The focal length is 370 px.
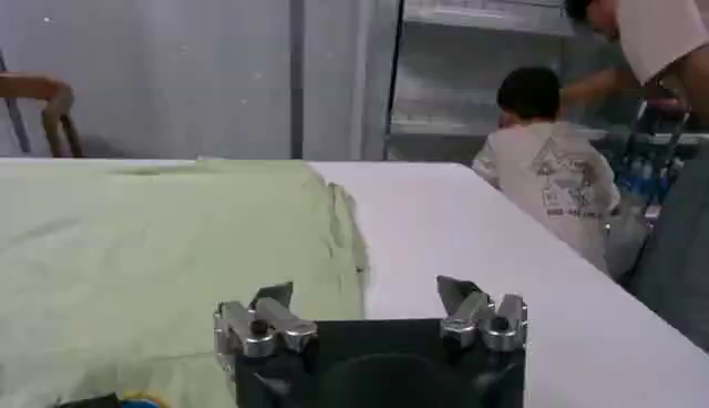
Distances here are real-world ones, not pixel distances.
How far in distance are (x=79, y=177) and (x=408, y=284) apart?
0.53 meters

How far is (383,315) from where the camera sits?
13.33 inches

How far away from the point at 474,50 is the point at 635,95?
0.68m

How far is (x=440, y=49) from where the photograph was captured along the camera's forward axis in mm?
1589

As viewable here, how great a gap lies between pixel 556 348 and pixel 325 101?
1.74 metres

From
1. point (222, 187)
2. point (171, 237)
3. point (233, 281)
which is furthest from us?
point (222, 187)

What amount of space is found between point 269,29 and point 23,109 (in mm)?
1147

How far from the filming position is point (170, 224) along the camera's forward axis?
45.7cm

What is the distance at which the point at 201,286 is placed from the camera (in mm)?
357

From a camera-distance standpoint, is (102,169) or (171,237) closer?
(171,237)

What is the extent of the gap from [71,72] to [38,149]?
41.0cm

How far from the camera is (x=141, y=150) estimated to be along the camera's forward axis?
182.3cm

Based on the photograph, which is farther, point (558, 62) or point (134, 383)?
point (558, 62)

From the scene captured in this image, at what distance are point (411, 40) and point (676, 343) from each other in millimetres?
1489

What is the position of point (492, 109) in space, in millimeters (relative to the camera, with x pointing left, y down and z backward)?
(-590, -449, -1616)

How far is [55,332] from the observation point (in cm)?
29.3

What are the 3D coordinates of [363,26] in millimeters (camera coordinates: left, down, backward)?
(-23, -845, -1672)

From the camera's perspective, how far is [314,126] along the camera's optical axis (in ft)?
6.30

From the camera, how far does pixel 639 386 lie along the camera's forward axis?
0.934 ft

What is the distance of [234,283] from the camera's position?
14.39 inches

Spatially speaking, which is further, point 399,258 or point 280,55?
point 280,55

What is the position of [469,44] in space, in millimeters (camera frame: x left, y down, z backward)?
(-483, -727, -1599)

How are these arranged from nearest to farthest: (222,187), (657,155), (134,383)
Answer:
(134,383)
(222,187)
(657,155)
